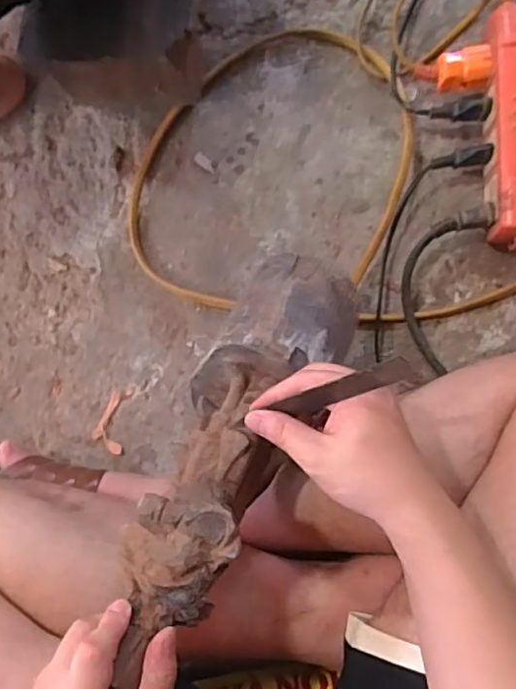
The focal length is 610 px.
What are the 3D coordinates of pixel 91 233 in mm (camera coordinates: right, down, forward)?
(-177, -113, 669)

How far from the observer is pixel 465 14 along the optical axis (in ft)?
1.996

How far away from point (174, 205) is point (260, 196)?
91mm

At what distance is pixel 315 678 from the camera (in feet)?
1.770

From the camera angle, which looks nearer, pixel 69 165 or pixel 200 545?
pixel 200 545

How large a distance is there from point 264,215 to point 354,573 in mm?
357

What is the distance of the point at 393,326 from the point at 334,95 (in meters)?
0.232

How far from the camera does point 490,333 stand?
23.34 inches

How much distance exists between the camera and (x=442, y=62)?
0.565 meters

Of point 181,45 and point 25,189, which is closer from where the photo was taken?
point 181,45

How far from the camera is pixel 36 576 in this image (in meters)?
0.429

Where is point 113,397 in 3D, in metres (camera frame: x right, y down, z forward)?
(-0.154, 0.059, 0.646)

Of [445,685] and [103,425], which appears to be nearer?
[445,685]

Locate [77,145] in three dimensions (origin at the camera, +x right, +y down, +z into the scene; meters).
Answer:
(-0.189, -0.203, 0.674)

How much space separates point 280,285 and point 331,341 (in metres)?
0.060

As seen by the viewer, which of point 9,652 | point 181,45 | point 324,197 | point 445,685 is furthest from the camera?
point 324,197

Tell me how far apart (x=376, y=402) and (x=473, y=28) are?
416mm

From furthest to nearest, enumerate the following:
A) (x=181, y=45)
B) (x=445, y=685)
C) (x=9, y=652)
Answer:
1. (x=181, y=45)
2. (x=9, y=652)
3. (x=445, y=685)

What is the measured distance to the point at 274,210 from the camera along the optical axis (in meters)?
0.634

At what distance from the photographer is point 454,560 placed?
336mm

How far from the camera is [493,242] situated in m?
0.589

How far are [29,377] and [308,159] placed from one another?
1.212 ft

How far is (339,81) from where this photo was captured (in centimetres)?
63.4
